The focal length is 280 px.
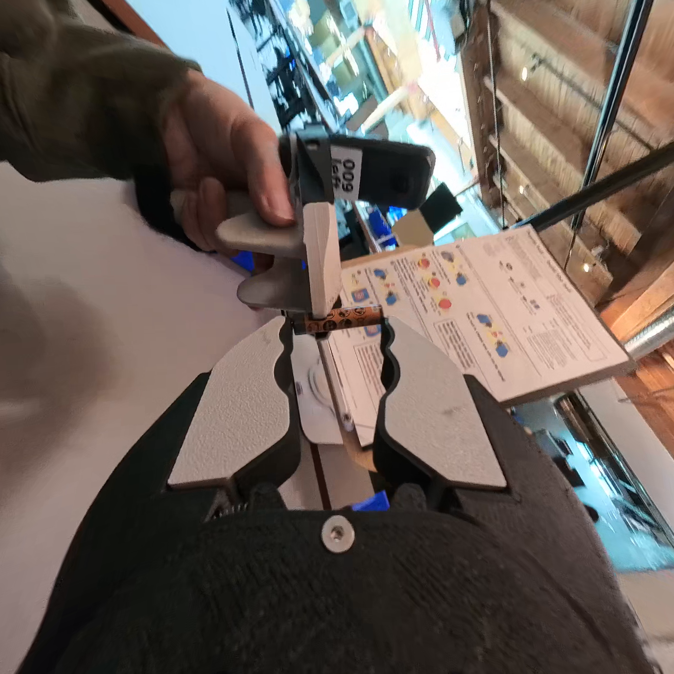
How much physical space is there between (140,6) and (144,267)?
60.2 centimetres

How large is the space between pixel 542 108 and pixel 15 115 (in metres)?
6.290

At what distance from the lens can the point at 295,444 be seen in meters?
0.075

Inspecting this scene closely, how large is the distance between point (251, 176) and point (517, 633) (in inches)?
7.13

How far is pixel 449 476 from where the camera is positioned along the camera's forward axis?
63 millimetres

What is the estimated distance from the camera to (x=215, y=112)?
16.4 cm

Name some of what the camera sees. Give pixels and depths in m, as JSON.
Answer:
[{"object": "battery", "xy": [343, 321], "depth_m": 0.133}, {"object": "board", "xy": [492, 310], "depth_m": 0.455}]

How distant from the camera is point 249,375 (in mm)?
91

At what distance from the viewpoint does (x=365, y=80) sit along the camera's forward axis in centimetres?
480.7

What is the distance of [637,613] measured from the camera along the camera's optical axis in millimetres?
4619

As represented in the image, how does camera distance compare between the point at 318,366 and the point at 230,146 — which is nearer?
the point at 230,146

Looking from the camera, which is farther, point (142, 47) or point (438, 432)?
point (142, 47)

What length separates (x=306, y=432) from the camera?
45.9 cm

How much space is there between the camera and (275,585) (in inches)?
1.73

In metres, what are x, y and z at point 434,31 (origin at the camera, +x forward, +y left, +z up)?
(4.726, -1.628, 5.101)

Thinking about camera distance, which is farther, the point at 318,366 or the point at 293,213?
the point at 318,366

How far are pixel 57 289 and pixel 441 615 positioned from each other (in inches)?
13.86

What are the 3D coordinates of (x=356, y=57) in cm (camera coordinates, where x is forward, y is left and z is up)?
(462.3, -31.3, 456.6)
